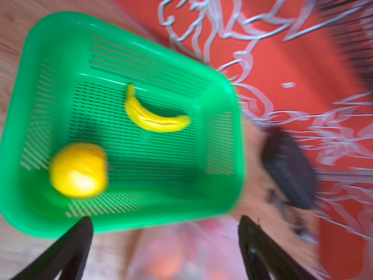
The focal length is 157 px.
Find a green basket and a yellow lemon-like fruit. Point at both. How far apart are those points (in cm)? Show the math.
Green basket: at (58, 26), depth: about 20.1 cm
Yellow lemon-like fruit: at (78, 169), depth: about 20.0 cm
Difference in the image plane: about 17.4 cm
Depth difference = 20.1 - 20.0 = 0.1 cm
Distance = sqrt(difference in the image plane^2 + depth difference^2) = sqrt(17.4^2 + 0.1^2) = 17.4 cm
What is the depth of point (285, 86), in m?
0.416
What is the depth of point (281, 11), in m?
0.287
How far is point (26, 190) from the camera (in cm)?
17.3
